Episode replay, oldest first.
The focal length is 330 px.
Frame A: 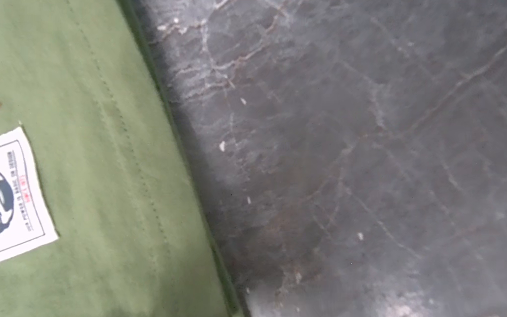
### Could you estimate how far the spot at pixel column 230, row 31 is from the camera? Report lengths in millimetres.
112 mm

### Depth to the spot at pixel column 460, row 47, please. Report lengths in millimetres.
105 mm

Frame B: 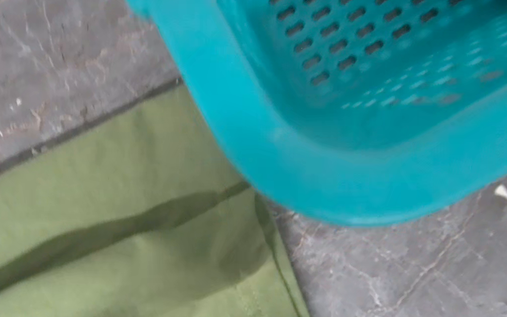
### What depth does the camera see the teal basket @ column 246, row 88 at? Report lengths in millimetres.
72 mm

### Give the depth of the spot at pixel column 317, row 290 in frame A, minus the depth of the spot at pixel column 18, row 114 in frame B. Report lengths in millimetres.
-62 mm

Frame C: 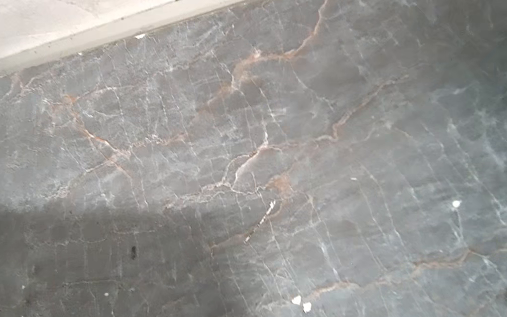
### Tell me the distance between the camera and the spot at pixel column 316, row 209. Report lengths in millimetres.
221 mm

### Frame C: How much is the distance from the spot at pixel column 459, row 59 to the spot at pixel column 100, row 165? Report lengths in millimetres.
270 mm

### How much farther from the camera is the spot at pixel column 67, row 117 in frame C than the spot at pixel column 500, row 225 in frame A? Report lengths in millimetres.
184 mm

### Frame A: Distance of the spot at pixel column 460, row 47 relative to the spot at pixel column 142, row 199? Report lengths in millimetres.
110 mm

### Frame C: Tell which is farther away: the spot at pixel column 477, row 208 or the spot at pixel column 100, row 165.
The spot at pixel column 100, row 165

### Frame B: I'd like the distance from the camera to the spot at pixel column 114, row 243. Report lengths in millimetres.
170 mm

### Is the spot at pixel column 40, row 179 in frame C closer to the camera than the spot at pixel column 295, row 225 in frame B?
No

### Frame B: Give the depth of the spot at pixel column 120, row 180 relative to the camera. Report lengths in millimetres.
172 mm

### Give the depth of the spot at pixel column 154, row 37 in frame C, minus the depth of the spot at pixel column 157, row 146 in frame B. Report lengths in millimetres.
108 mm

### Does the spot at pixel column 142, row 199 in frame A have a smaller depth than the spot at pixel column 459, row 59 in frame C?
Yes

